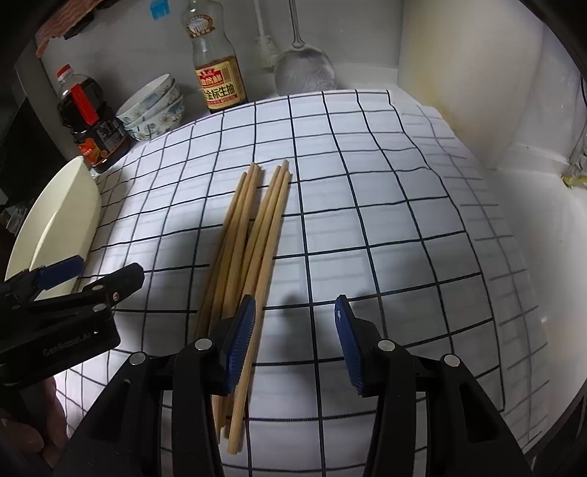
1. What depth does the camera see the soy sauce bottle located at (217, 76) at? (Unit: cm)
I'd say 23.8 cm.
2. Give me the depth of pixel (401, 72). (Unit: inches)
About 11.6 in from the camera.
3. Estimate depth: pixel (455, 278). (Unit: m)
0.140 m, roughly.
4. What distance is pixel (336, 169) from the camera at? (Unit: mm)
Estimated at 209 mm.
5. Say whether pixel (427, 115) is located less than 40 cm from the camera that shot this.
yes
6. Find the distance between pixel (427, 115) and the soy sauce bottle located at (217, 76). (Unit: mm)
303 mm
